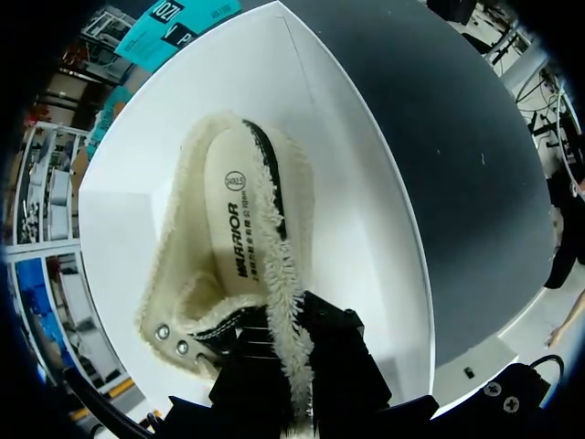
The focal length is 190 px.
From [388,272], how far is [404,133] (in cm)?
15.2

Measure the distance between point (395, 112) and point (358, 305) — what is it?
22.1 cm

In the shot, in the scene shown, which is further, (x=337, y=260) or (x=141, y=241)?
(x=141, y=241)

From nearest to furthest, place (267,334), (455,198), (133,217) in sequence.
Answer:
(267,334)
(455,198)
(133,217)

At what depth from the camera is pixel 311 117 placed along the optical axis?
191mm

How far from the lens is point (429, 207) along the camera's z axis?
0.170 meters

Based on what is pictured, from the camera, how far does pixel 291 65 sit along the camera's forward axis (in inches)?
4.68

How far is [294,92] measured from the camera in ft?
0.527

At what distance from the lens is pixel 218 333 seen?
0.278 ft

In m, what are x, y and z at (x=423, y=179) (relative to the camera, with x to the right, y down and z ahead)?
(0.133, -0.048, 0.170)

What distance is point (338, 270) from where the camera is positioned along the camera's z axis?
0.629ft

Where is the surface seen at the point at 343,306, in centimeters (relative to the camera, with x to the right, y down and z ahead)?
(4.9, 8.8, 19.2)

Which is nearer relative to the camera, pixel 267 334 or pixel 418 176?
pixel 267 334

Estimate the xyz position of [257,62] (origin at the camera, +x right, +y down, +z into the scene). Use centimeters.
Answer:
(-3.1, -12.3, 10.6)

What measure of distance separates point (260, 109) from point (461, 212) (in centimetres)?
24.7

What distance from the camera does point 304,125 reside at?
0.635 feet

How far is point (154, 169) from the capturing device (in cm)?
18.9

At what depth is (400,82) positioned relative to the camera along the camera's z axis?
167 millimetres

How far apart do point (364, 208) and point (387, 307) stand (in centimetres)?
11.2

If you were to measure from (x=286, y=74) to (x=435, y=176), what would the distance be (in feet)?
0.592

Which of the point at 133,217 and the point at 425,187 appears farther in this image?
the point at 133,217

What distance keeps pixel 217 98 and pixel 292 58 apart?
72mm

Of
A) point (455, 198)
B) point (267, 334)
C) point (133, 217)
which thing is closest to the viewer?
point (267, 334)
